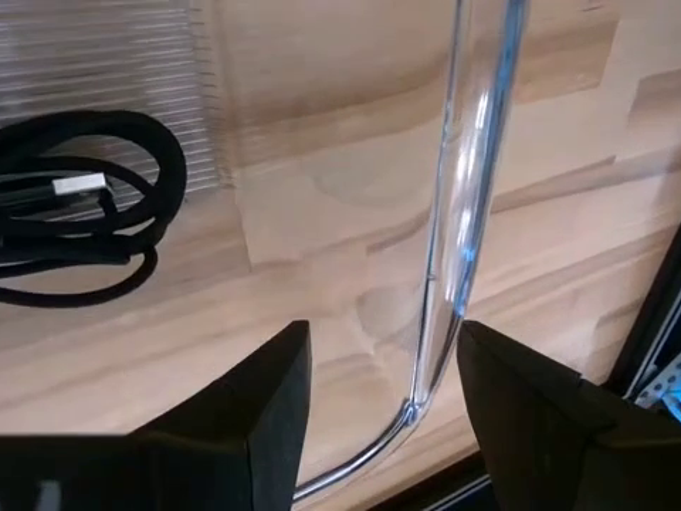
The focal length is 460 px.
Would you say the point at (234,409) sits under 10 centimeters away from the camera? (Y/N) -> Y.
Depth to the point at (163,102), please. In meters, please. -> 0.137 meters.
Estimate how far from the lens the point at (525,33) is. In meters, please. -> 0.180 meters.
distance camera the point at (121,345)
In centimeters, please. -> 17.4 centimeters.
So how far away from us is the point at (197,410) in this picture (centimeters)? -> 6.3 centimeters.
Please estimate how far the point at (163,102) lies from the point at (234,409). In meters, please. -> 0.105 meters.
